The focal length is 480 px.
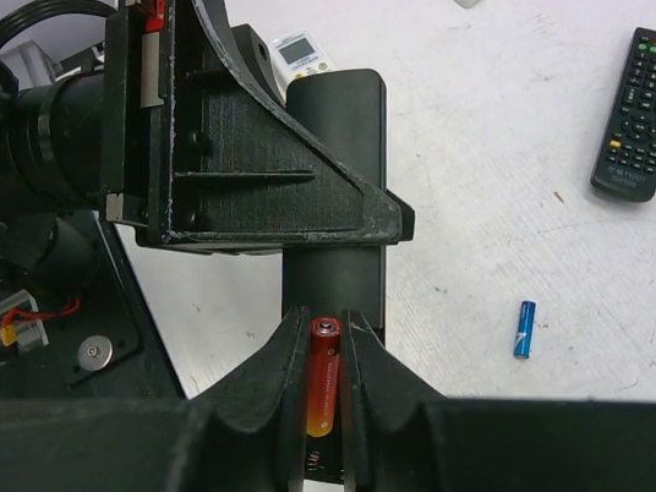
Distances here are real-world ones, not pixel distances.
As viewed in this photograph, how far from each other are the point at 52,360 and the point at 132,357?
0.230 ft

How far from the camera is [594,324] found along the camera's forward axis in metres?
0.36

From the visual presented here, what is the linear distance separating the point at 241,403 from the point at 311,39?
45.5 centimetres

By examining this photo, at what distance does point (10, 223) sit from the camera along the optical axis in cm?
31.0

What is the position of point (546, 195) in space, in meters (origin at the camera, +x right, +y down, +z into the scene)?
(0.184, -0.043, 0.403)

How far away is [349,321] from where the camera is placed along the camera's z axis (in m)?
0.13

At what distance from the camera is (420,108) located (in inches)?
17.84

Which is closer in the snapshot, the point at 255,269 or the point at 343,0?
the point at 255,269

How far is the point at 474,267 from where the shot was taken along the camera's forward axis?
38.7 cm

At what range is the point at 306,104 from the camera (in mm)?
182

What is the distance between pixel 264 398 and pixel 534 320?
0.33m

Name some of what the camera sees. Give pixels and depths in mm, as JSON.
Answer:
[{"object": "red-orange battery", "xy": [322, 392], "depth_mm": 145}, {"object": "remote control", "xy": [343, 282], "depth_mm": 170}]

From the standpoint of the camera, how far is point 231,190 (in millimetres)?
177

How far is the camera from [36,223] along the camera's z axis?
0.33m

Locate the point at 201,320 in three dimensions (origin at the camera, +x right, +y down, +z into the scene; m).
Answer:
(-0.105, 0.061, 0.398)

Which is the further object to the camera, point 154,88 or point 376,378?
point 154,88

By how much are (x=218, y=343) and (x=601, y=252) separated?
0.32m

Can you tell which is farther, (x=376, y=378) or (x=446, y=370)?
(x=446, y=370)
